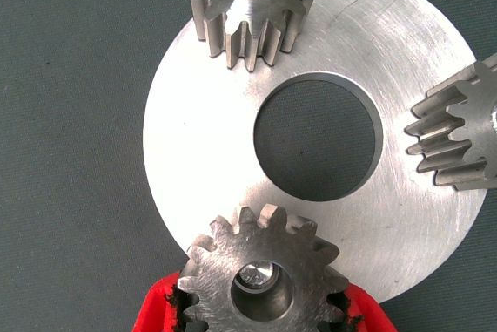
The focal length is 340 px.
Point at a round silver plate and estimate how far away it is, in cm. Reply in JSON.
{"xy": [387, 46], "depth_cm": 12.8}
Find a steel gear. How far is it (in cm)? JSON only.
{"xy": [455, 129], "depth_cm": 10.3}
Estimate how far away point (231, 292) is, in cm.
7.9
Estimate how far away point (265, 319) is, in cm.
7.9
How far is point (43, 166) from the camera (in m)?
0.14
